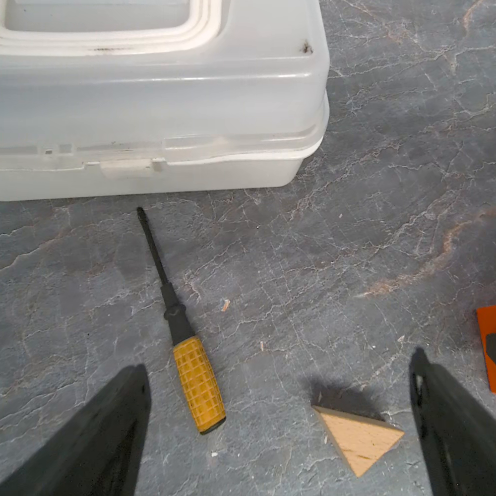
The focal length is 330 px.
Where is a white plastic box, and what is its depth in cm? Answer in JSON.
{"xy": [121, 65], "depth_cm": 16.7}
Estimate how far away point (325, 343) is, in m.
0.257
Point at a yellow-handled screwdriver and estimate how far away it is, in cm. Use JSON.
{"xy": [197, 377], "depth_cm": 22.0}
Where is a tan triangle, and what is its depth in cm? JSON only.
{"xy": [362, 437], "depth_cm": 21.2}
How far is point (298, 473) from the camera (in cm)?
22.6
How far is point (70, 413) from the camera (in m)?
0.222
